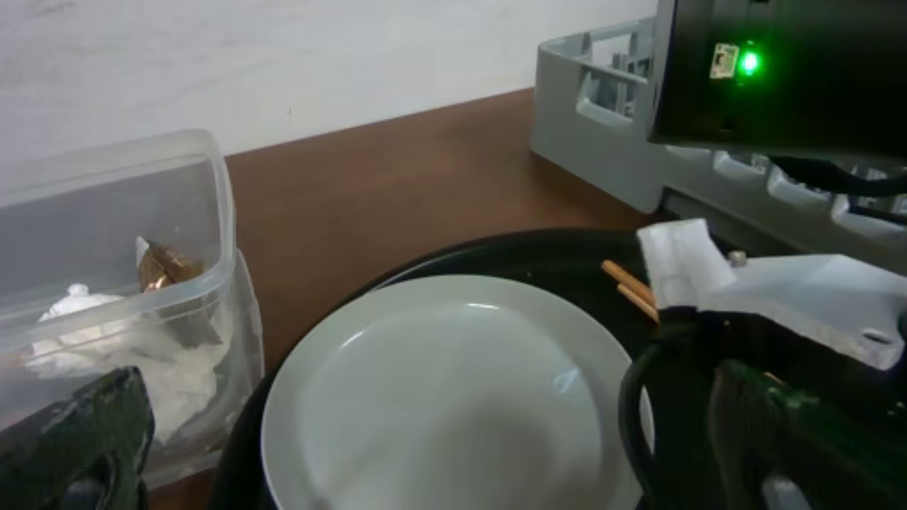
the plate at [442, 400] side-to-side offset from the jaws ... 0.5 centimetres to the right.
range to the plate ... 30.6 centimetres.
